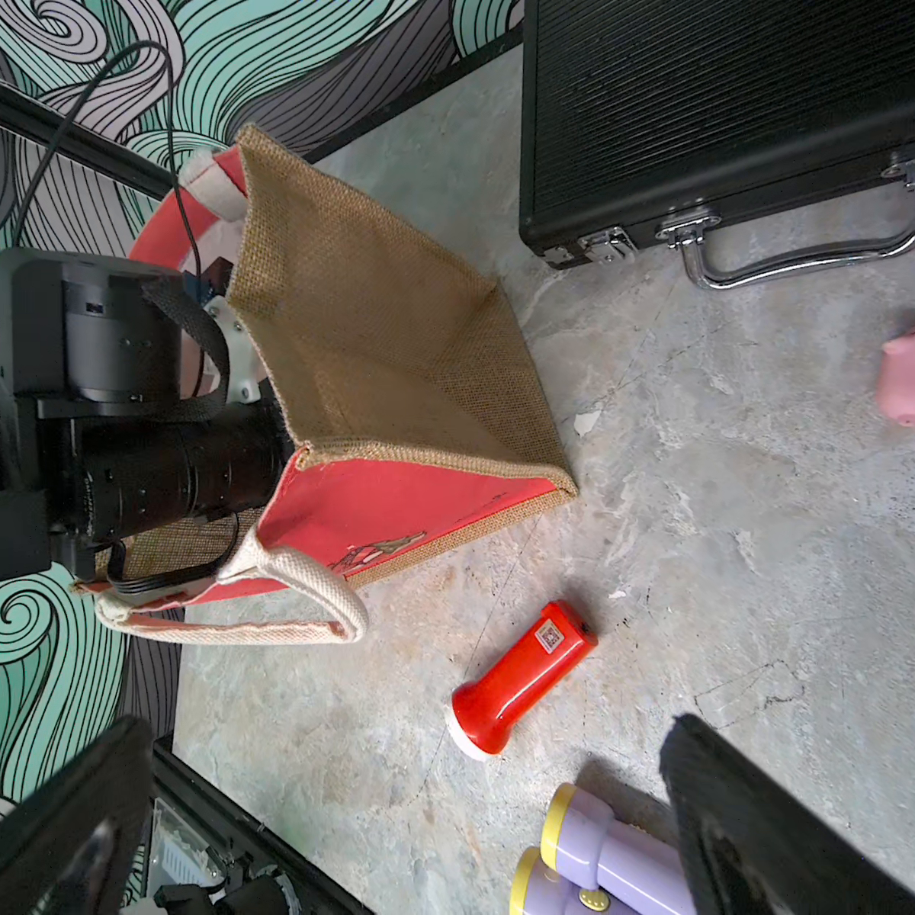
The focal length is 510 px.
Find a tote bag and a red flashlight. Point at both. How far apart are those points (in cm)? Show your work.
Tote bag: pixel (386, 332), depth ≈ 32.7 cm
Red flashlight: pixel (521, 674), depth ≈ 34.5 cm
Gap across the image ≈ 22.9 cm
Depth gap = 34.5 - 32.7 = 1.8 cm
Total distance = √(gap across the image² + depth gap²) = √(22.9² + 1.8²) = 23.0 cm
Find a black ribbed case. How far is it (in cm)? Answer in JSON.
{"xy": [759, 103], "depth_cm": 26.9}
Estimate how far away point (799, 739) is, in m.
0.275
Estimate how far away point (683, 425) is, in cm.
33.0
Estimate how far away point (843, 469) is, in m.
0.278
